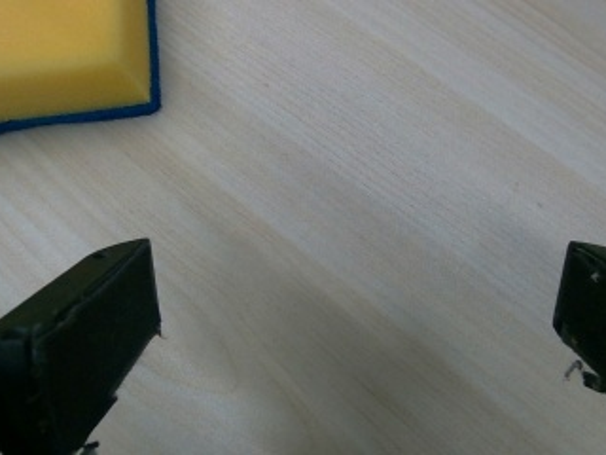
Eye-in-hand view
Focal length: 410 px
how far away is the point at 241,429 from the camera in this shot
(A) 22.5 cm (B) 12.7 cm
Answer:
B
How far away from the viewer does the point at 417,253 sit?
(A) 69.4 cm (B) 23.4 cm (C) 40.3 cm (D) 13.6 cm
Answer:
D
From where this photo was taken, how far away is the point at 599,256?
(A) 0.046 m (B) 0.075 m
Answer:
B
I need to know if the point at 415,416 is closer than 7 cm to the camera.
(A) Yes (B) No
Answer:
B
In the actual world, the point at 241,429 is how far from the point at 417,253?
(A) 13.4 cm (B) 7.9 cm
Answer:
B
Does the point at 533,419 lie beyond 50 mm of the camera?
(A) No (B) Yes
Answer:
B
